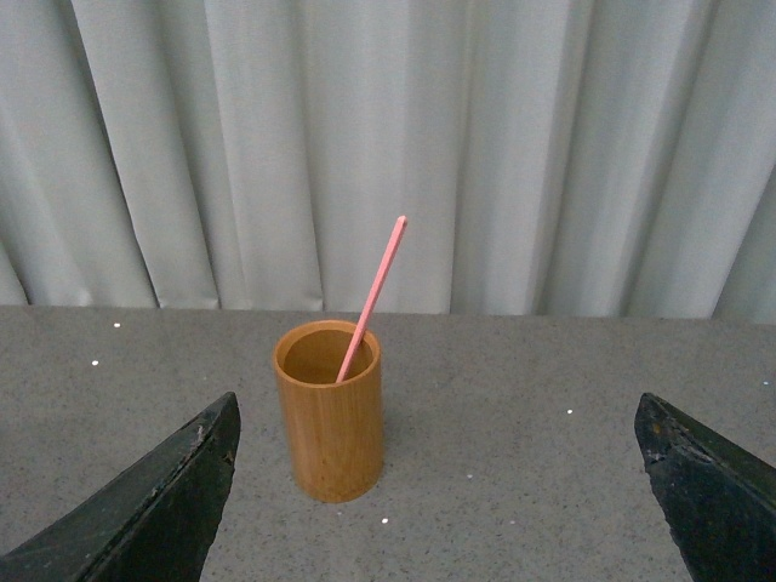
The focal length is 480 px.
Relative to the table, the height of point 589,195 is 15cm.
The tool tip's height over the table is 28cm.
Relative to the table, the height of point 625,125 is 24cm.
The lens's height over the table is 35cm.
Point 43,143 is 22cm above the table.
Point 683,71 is 30cm above the table.
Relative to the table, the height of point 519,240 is 10cm.
